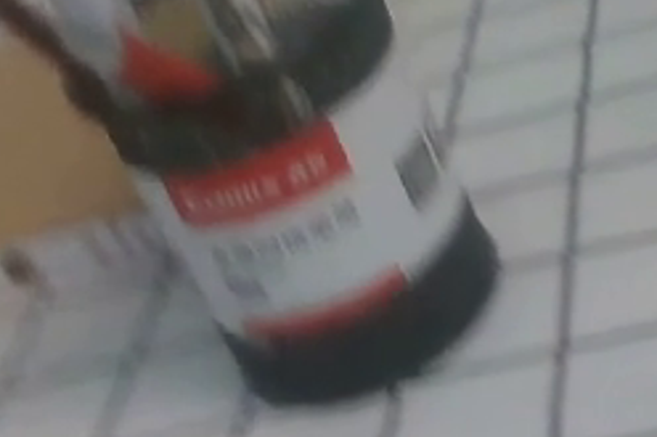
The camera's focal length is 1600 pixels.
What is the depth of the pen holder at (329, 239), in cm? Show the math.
Actual size ≈ 7.6 cm
Opposite edges: (172, 248), (420, 95)
Size in the image = √((420 − 172)² + (248 − 95)²) = 291 px
Distance from the camera = focal length × actual size ÷ size in the image = 1600 × 7.6 ÷ 291 = 41.8 cm
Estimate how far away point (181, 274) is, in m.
0.522
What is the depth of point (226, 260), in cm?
41.3
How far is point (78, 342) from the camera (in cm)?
51.1
